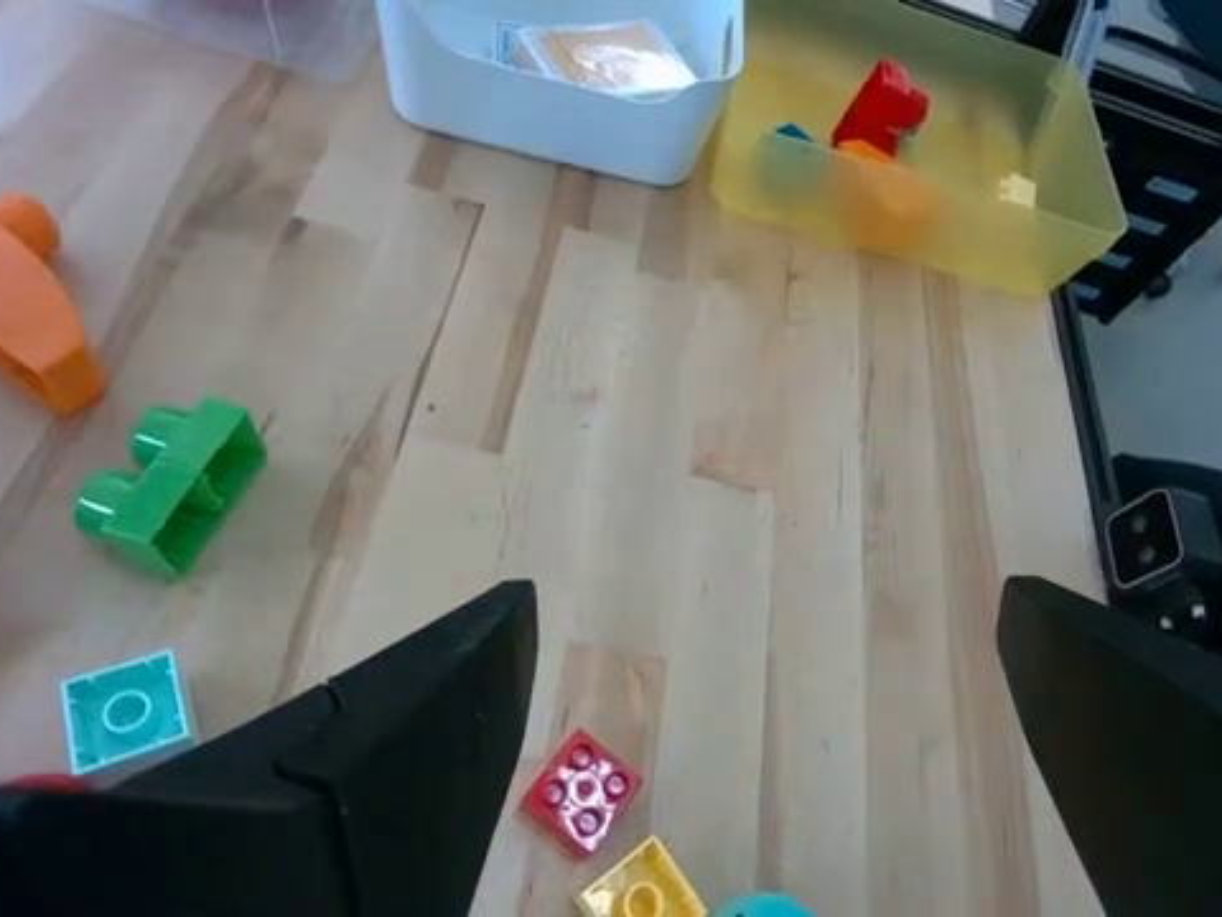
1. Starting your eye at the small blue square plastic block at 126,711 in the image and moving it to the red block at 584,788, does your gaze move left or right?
right
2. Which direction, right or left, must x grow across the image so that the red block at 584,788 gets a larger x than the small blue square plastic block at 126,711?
right
